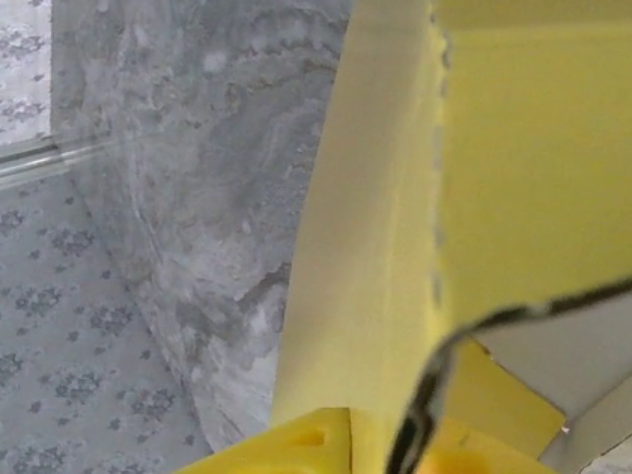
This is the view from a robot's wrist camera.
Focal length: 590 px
Q1. Check the photo: how much farther is the point at [66, 429] than the point at [112, 2]?
A1. The point at [66, 429] is 8.0 inches farther back.

Q2. please estimate depth for the point at [264, 286]
A2. About 16.9 inches.

Q3. Depth of the point at [163, 241] from the viewer?
A3. It's about 22.6 inches away.

Q4. How far apart are the point at [264, 286] and the point at [258, 364] in real space, point to point?
A4. Estimated: 3.6 inches.

